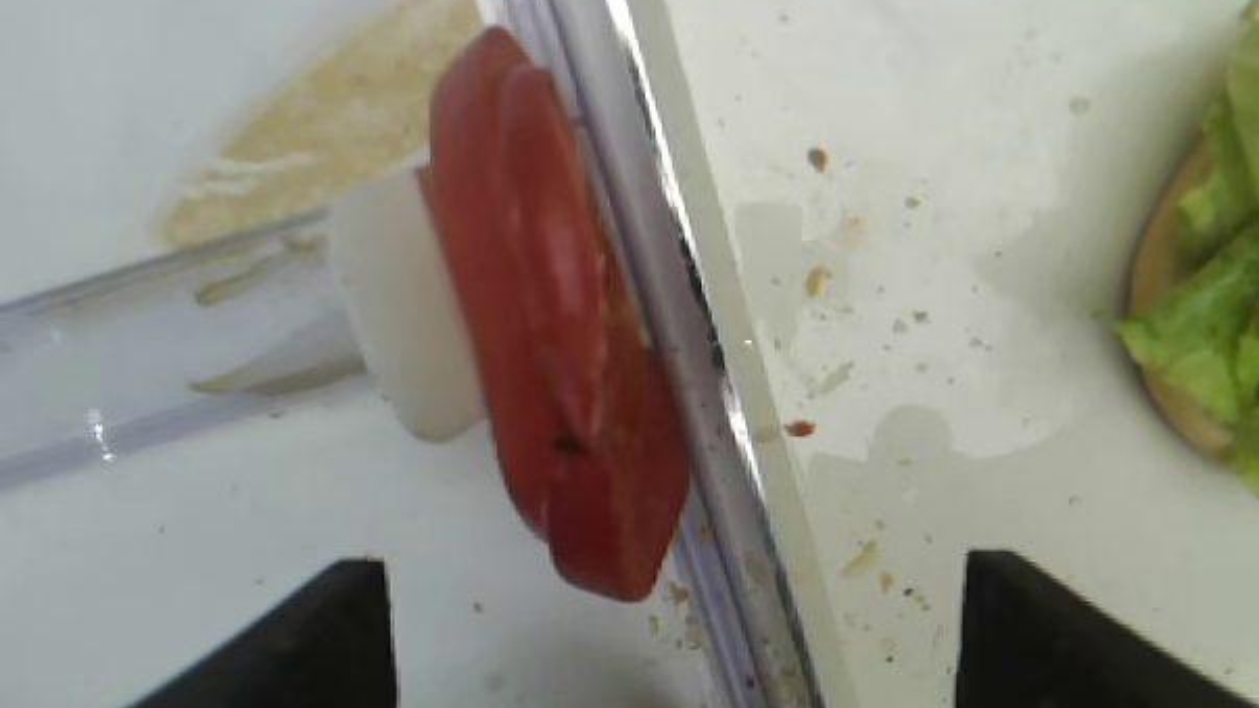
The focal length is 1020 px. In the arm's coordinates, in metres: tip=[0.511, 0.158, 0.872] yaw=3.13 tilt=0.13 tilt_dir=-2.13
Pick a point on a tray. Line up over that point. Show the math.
Tray: pixel (723, 431)
Spot straight below the gripper: (654, 488)
Gap right in the image ≈ 0.017 m
Gap up in the image ≈ -0.004 m
Image right, in the arm's axes = (cos(yaw), sin(yaw)) = (cos(3.13), sin(3.13)) = (-1.000, 0.012)
Image up, in the arm's axes = (-sin(yaw), cos(yaw)) = (-0.012, -1.000)
Move = gap right * image right + gap up * image up = 0.017 * (-1.000, 0.012) + (-0.004) * (-0.012, -1.000) = (-0.017, 0.004) m
New position = tip + move = (0.511, 0.158) + (-0.017, 0.004) = (0.494, 0.162) m
Length of the move = sqrt((-0.017)^2 + 0.004^2) = 0.017 m
Lined up to begin with (within 0.02 m)? 0.017 < 0.02, so yes
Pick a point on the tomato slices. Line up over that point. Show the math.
Tomato slices: pixel (560, 422)
Spot straight below the gripper: (654, 488)
Gap right in the image ≈ -0.014 m
Gap up in the image ≈ 0.016 m
Image right, in the arm's axes = (cos(yaw), sin(yaw)) = (cos(3.13), sin(3.13)) = (-1.000, 0.012)
Image up, in the arm's axes = (-sin(yaw), cos(yaw)) = (-0.012, -1.000)
Move = gap right * image right + gap up * image up = -0.014 * (-1.000, 0.012) + 0.016 * (-0.012, -1.000) = (0.014, -0.016) m
New position = tip + move = (0.511, 0.158) + (0.014, -0.016) = (0.525, 0.142) m
Length of the move = sqrt(0.014^2 + (-0.016)^2) = 0.021 m
Lined up to begin with (within 0.02 m)? 0.021 >= 0.02, so no
